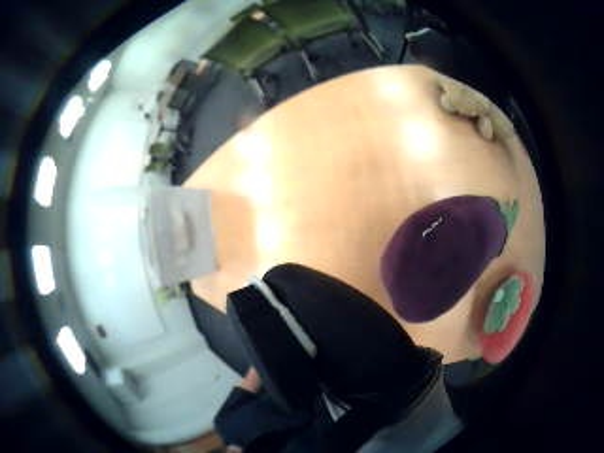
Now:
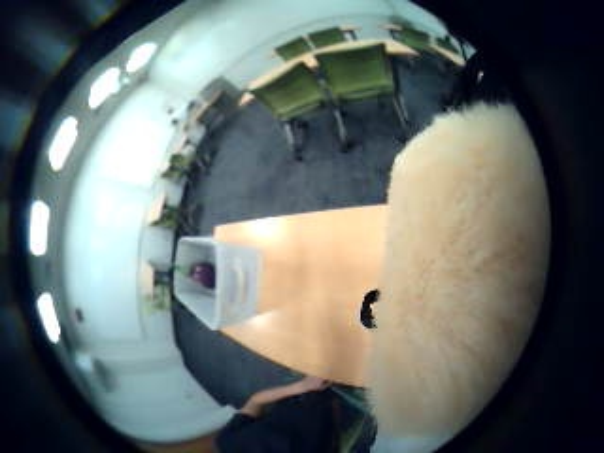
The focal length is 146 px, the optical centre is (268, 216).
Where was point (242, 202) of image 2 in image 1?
hidden
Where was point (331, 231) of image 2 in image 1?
[279, 138]
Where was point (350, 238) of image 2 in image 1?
[305, 137]
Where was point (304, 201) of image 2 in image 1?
hidden
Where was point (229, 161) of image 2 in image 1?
[206, 135]
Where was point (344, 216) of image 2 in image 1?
[293, 113]
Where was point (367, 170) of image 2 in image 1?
hidden
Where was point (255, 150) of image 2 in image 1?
[229, 116]
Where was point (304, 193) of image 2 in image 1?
hidden
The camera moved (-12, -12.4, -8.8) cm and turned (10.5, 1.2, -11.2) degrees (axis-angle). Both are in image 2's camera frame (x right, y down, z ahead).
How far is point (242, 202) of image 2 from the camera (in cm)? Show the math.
In image 1: hidden, so can't triangulate
Depth ≈ 164.8 cm
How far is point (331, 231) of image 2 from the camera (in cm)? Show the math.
In image 1: (279, 138)
Lens distortion: too large to triangulate
Depth ≈ 34.9 cm
